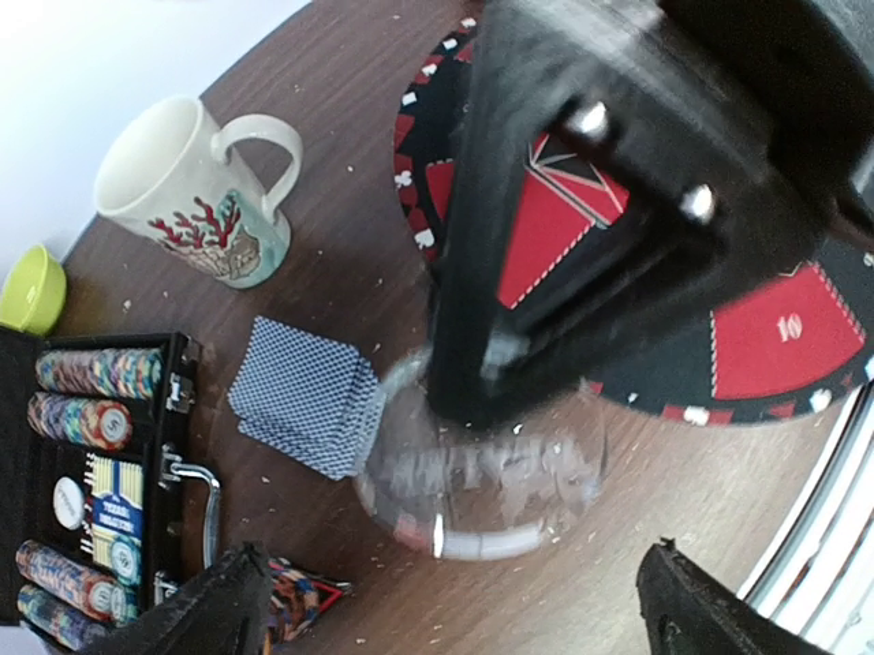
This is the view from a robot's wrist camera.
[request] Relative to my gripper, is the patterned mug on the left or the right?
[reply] left
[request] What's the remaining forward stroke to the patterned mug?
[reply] 16.5 cm
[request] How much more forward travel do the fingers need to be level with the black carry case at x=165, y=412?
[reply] 17.1 cm
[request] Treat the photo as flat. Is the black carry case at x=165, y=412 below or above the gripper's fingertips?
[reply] above
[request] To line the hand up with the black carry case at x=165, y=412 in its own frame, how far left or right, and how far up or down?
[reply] left 20.8 cm; down 8.0 cm
